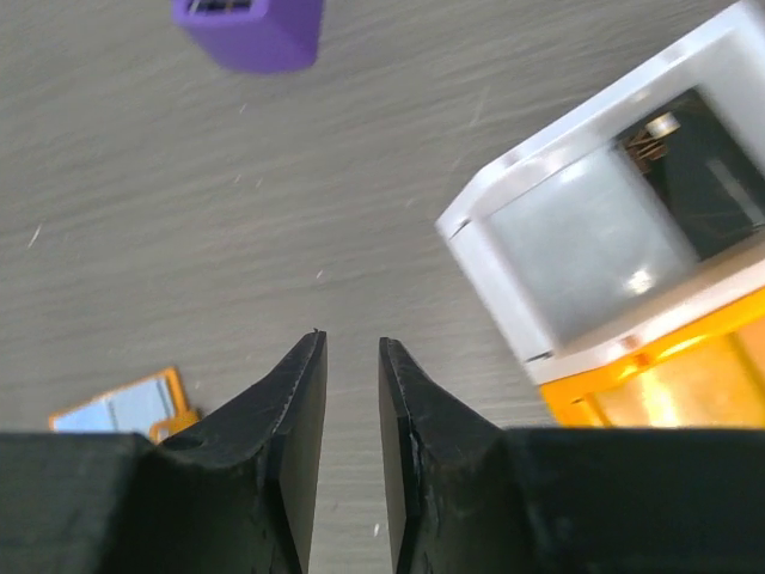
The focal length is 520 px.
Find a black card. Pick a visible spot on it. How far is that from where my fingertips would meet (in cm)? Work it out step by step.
Where the fingertips would meet: at (347, 347), depth ≈ 14.9 cm
Black card: at (722, 202), depth ≈ 29.0 cm
Forward = object depth − fingertip depth = 29.0 − 14.9 = 14.1 cm
Right of the fingertips ≈ 21.0 cm
Down from the fingertips ≈ -6.6 cm
Straight-line distance = √(forward² + right² + down²) = √(14.1² + 21.0² + (-6.6)²) = 26.1 cm
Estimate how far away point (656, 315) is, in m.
0.252
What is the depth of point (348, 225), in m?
0.390
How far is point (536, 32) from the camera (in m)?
0.345
